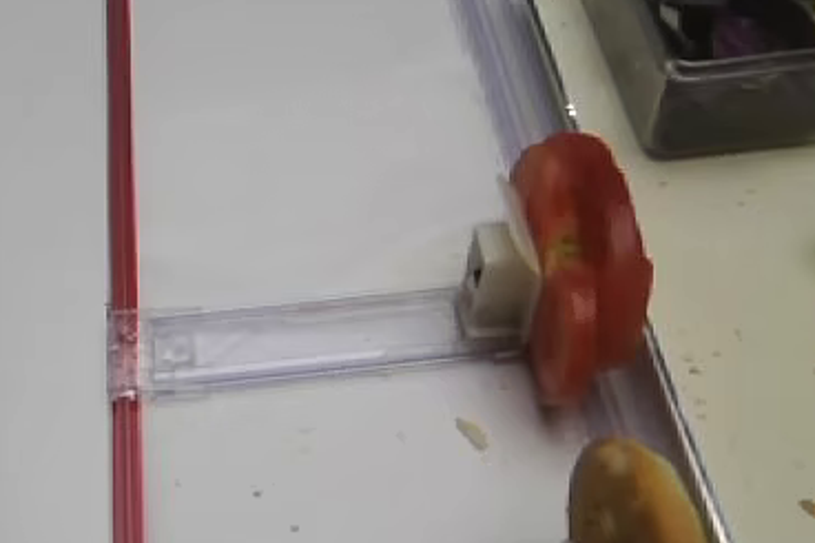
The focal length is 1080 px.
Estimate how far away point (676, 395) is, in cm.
36.4
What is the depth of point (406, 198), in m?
0.445
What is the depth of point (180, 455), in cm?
38.4
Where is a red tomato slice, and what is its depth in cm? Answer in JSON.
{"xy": [563, 344], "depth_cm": 34.5}
